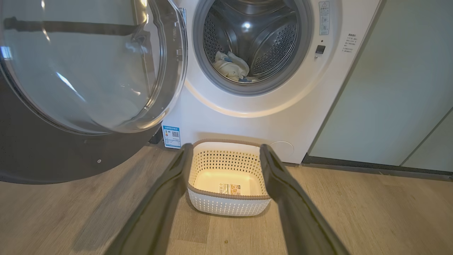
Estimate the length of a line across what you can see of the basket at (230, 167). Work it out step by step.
Physical span ≈ 25.4 cm
Opposite edges: (227, 215), (233, 141)
Span in pixels = sqrt((233 - 227)^2 + (215 - 141)^2) = 74 px
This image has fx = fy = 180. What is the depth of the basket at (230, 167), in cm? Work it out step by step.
Depth = focal length * physical span / span in pixels = 180 * 25.4 / 74 = 61.8 cm
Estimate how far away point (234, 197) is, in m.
0.477
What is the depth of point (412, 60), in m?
0.491
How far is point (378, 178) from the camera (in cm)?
78.7
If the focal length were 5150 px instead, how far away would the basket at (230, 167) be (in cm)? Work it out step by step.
Depth = focal length * physical span / span in pixels = 5150 * 25.4 / 74 = 1767.7 cm
